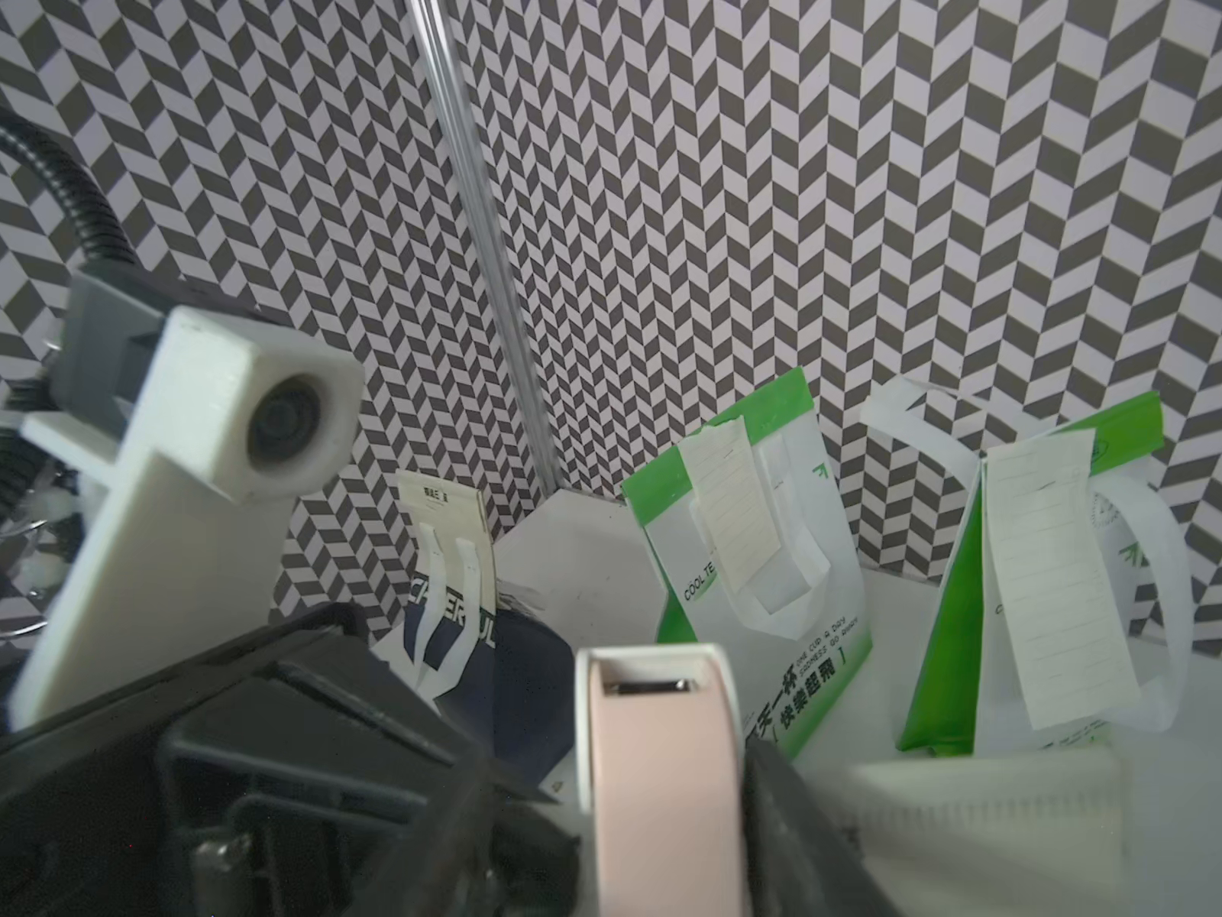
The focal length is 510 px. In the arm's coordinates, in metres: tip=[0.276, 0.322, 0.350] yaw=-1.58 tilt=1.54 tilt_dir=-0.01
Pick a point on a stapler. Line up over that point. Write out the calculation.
Stapler: pixel (663, 753)
Spot straight below the gripper: (593, 772)
Offset right in the picture ≈ 0.014 m
Offset up in the picture ≈ -0.007 m (measured parallel to the ground, though from here the point appears above the landing spot)
Picture right, in the arm's axes = (cos(yaw), sin(yaw)) = (cos(-1.58), sin(-1.58)) = (-0.009, -1.000)
Picture up, in the arm's axes = (-sin(yaw), cos(yaw)) = (1.000, -0.009)
Move = offset right × picture right + offset up × picture up = 0.014 × (-0.009, -1.000) + (-0.007) × (1.000, -0.009) = (-0.007, -0.014) m
Goal = tip + move = (0.276, 0.322) + (-0.007, -0.014) = (0.269, 0.308) m
Length of the move = √((-0.007)² + (-0.014)²) = 0.016 m
Already lined up (within 0.02 m)? 0.016 < 0.02, so yes
